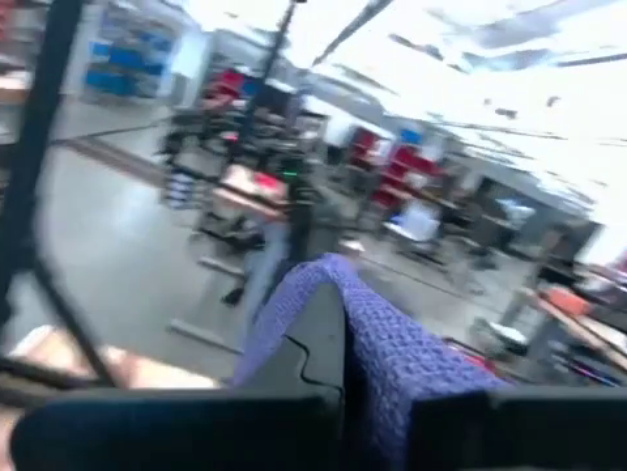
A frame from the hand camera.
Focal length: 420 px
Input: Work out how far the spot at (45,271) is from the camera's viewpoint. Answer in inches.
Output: approximately 20.0 inches
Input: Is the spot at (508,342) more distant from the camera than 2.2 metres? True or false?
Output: true
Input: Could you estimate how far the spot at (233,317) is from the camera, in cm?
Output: approximately 266.8 centimetres
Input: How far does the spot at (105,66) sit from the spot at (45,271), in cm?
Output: approximately 556.3 centimetres
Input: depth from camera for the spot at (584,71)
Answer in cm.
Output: approximately 439.6 centimetres
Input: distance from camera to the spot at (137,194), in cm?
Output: approximately 398.6 centimetres
